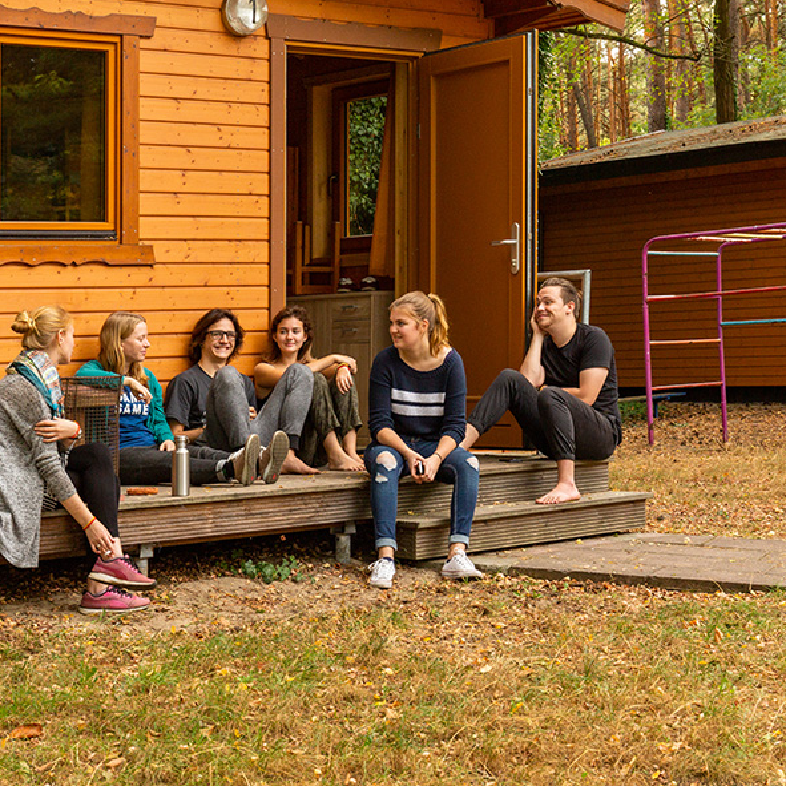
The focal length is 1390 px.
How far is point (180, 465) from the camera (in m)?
6.04
